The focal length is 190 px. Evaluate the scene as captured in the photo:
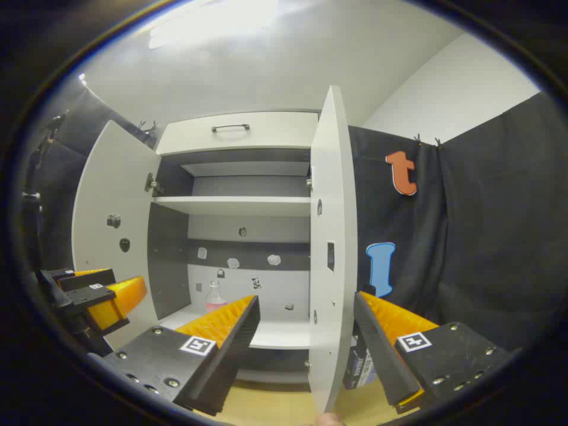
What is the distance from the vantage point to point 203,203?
508 millimetres

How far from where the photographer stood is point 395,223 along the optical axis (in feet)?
2.51

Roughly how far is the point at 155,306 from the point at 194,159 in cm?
54.0

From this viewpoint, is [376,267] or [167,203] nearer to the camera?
[167,203]

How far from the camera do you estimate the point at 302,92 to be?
144.3 cm

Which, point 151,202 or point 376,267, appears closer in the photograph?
point 151,202

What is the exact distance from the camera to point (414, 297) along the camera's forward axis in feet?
2.30

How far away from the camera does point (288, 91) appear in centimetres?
143.1

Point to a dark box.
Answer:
(360, 367)

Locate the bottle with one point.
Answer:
(215, 296)

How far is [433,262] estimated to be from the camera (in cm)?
70.7

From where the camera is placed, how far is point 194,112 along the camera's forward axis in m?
1.61

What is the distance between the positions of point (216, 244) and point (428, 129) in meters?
1.50

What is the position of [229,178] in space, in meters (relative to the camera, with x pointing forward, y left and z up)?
(0.750, 0.228, 0.162)

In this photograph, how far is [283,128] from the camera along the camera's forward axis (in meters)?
0.49

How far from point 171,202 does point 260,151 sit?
313 millimetres

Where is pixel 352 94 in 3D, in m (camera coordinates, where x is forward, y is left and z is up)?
(1.404, -0.622, 1.303)

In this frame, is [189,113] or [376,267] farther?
[189,113]

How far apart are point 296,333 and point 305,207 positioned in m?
0.45
